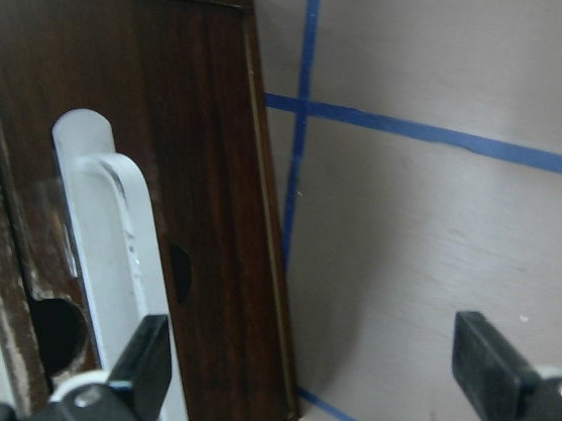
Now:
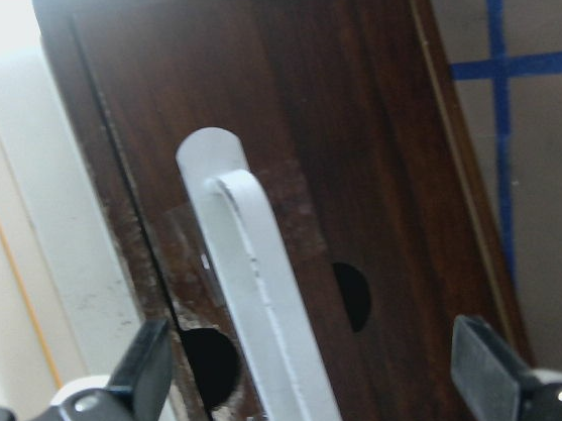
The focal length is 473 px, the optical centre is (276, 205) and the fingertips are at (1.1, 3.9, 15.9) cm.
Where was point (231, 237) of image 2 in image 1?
[97, 215]
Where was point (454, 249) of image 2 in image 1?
[252, 240]
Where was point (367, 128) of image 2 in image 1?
[205, 133]
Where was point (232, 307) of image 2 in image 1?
[87, 279]
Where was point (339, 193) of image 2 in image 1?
[179, 185]
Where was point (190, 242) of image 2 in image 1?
[54, 215]
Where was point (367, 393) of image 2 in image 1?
[182, 354]
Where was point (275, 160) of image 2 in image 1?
[137, 149]
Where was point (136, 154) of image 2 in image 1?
[12, 122]
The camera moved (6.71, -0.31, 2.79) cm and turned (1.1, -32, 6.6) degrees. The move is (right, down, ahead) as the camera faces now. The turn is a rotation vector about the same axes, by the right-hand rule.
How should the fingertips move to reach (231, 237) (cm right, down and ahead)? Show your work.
In image 1: (97, 215)
Lens distortion: small
Without the rotation = (97, 215) rotated by (-1.1, 32, -6.6) degrees = (372, 228)
Disparity in x = 372 − 231 = 141 px
Pixels from centre = 372 − 276 = 96 px
Depth = (focal length × move right − pixels from centre × move ahead) / disparity = (473 × 6.71 − 96 × 2.79) / 141 = (3173.83 − 267.84) / 141 = 2905.99 / 141 = 20.6 cm
Right of the camera = (x − centre x) × depth / focal length = (231 − 276) × 20.6 / 473 = -2.0 cm
Down from the camera = (y − centre y) × depth / focal length = (237 − 205) × 20.6 / 473 = 1.4 cm
From the fingertips = (right, down, depth) − fingertips = (-2.0, 1.4, 20.6) − (1.1, 3.9, 15.9) = (-3.1, -2.5, 4.7) cm
Would closing now pinch that exact spot? no
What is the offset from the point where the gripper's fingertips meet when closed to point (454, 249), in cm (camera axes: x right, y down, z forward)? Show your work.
In image 1: (252, 240)
Lens distortion: small
Without the rotation = (252, 240) rotated by (-1.1, 32, -6.6) degrees = (545, 241)
Disparity in x = 545 − 454 = 91 px
Pixels from centre = 545 − 276 = 269 px
Depth = (focal length × move right − pixels from centre × move ahead) / disparity = (473 × 6.71 − 269 × 2.79) / 91 = (3173.83 − 750.51) / 91 = 2423.32 / 91 = 26.6 cm
Right of the camera = (x − centre x) × depth / focal length = (454 − 276) × 26.6 / 473 = 10.0 cm
Down from the camera = (y − centre y) × depth / focal length = (249 − 205) × 26.6 / 473 = 2.5 cm
From the fingertips = (right, down, depth) − fingertips = (10.0, 2.5, 26.6) − (1.1, 3.9, 15.9) = (8.9, -1.4, 10.7) cm
Would closing now pinch that exact spot? no
